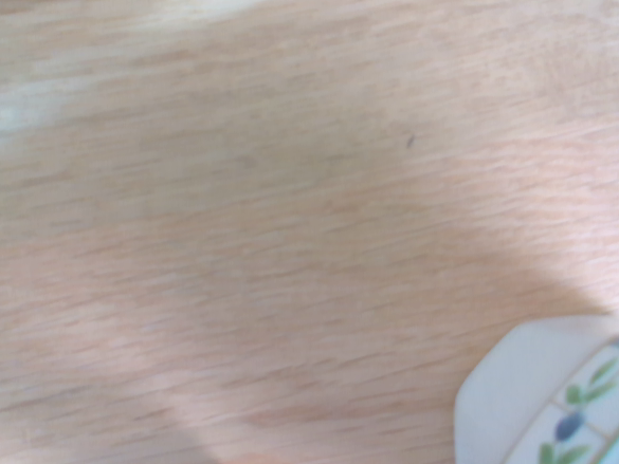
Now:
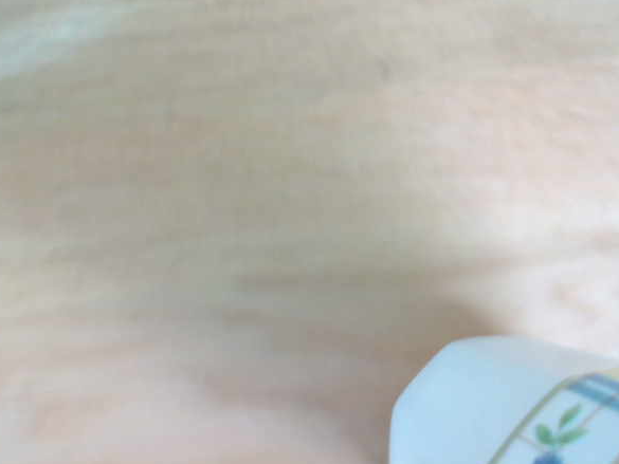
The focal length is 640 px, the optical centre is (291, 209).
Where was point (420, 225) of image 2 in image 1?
[465, 324]
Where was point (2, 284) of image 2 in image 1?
out of view
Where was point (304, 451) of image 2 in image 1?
out of view
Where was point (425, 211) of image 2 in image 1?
[471, 307]
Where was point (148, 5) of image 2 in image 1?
[110, 78]
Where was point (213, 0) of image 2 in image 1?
[191, 66]
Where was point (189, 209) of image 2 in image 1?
[179, 327]
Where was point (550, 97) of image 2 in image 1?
[613, 157]
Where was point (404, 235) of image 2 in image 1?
[447, 337]
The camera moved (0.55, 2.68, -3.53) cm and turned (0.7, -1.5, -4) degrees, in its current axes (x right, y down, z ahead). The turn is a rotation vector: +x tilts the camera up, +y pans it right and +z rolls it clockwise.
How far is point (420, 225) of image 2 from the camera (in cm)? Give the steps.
Match in image 1: (465, 324)
Lens distortion: small
Without the rotation = (465, 324) rotated by (-0.7, 1.5, 4) degrees = (475, 346)
Disparity in y = 346 − 225 = 121 px
Pixels from centre = 346 − 209 = 137 px
Depth = (focal length × move down − pixels from centre × move ahead) ÷ disparity = (640 × 2.68 − 137 × (-3.53)) ÷ 121 = (1715.2 − (-483.61)) ÷ 121 = 2198.81 ÷ 121 = 18.2 cm
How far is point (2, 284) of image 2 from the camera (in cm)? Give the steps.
Match in image 1: out of view, so can't triangulate
Depth by eye ≈ 18.1 cm
